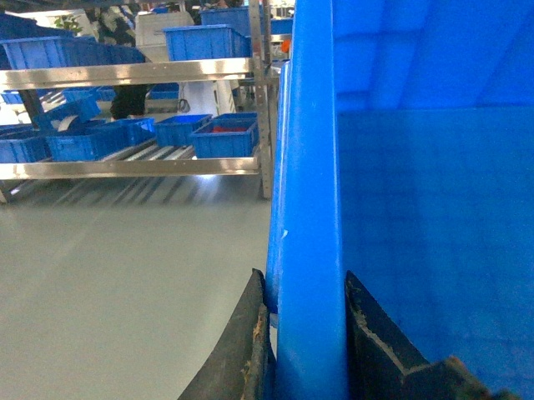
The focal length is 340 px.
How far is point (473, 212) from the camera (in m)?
0.247
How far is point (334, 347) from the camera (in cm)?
7.4
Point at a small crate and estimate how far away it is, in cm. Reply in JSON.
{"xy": [221, 145], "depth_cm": 198.4}
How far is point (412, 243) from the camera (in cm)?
24.0
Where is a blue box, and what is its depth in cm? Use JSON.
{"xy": [218, 41], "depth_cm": 168.9}
